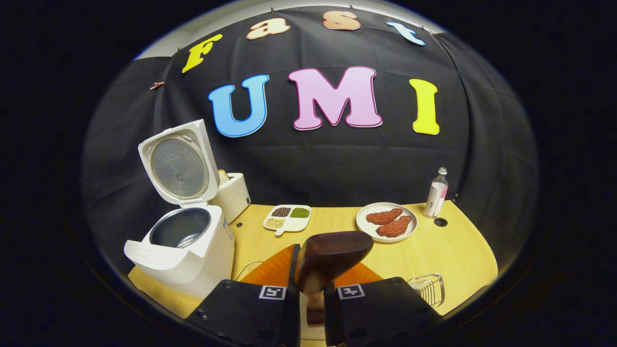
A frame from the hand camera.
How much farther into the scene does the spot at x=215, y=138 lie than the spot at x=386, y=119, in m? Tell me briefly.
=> The range offset of the spot at x=215, y=138 beyond the spot at x=386, y=119 is 0.118 m.
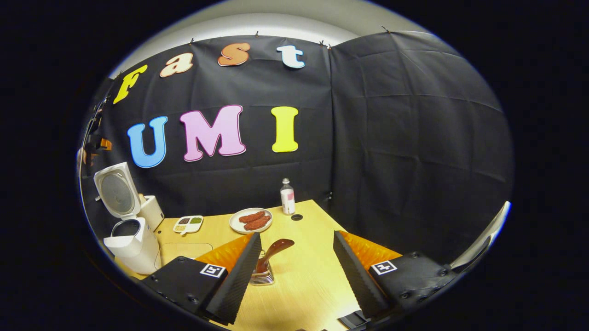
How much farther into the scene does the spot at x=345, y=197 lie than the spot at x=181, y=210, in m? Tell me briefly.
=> The range offset of the spot at x=345, y=197 beyond the spot at x=181, y=210 is 0.297 m.
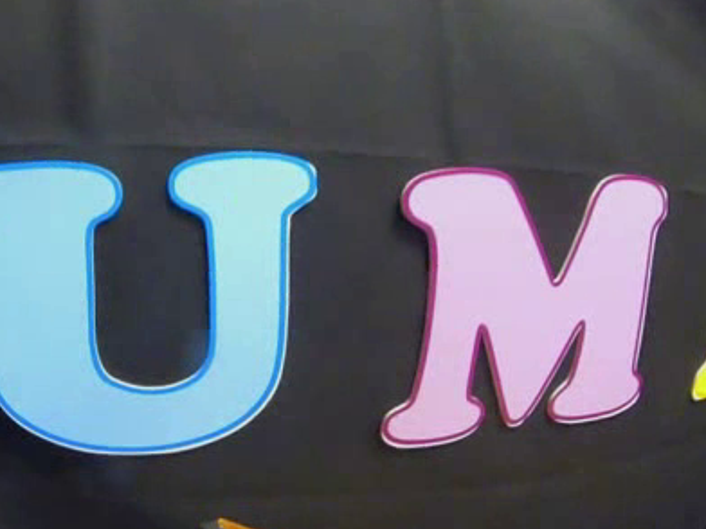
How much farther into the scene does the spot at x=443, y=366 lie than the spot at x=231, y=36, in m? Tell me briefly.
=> The range offset of the spot at x=443, y=366 beyond the spot at x=231, y=36 is 0.089 m.
